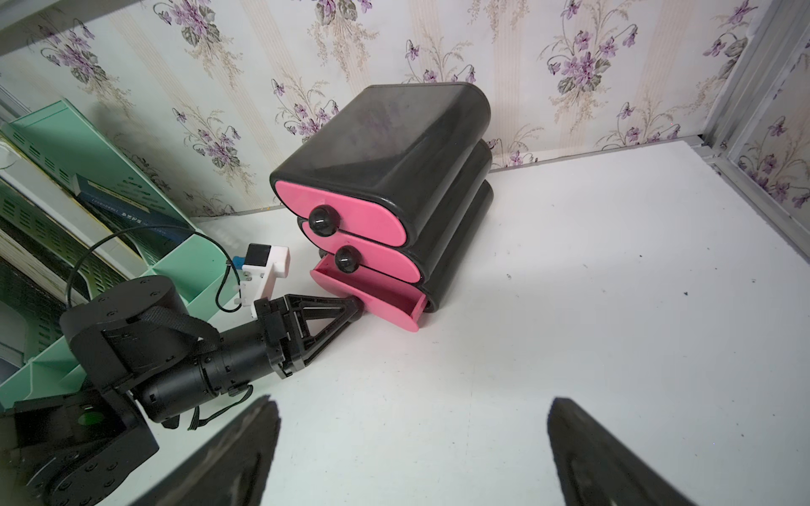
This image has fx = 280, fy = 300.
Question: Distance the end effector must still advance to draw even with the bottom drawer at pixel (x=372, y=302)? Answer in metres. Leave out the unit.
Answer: 0.236

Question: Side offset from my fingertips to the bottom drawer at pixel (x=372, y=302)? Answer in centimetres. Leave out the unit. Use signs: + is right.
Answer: -4.7

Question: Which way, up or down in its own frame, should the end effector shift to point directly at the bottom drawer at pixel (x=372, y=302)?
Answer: down

